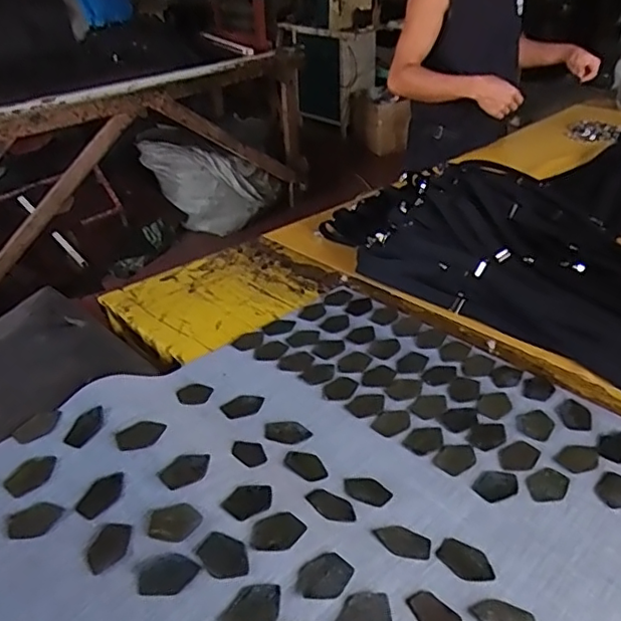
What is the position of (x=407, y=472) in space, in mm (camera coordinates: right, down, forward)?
(111, 186, 679)

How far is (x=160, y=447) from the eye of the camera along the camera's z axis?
656 millimetres

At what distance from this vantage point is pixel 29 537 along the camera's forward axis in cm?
59.6

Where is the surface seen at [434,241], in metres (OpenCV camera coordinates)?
(0.220, -0.122, 1.050)

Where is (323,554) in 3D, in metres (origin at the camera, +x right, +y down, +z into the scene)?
(0.012, 0.229, 0.557)

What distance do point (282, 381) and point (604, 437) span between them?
414mm

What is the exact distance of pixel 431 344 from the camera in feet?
2.949

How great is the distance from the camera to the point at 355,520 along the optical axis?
0.610 metres

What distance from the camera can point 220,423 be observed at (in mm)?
733

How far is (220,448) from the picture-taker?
0.674m

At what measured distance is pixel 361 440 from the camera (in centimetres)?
72.4

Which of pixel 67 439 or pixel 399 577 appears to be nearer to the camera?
pixel 399 577

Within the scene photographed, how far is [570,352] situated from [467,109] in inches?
39.46

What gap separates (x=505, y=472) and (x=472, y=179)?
0.604 metres

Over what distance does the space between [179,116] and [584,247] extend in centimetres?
217.6

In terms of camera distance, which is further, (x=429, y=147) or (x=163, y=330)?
(x=429, y=147)

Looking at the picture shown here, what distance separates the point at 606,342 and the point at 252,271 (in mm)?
605

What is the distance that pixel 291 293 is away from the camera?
40.70 inches

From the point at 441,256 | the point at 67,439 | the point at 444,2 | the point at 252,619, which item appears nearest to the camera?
the point at 252,619

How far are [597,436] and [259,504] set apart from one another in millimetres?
426

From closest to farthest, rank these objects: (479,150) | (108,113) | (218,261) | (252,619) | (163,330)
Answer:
1. (252,619)
2. (163,330)
3. (218,261)
4. (479,150)
5. (108,113)

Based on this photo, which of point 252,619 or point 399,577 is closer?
point 252,619

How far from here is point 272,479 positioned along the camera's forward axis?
64.2cm
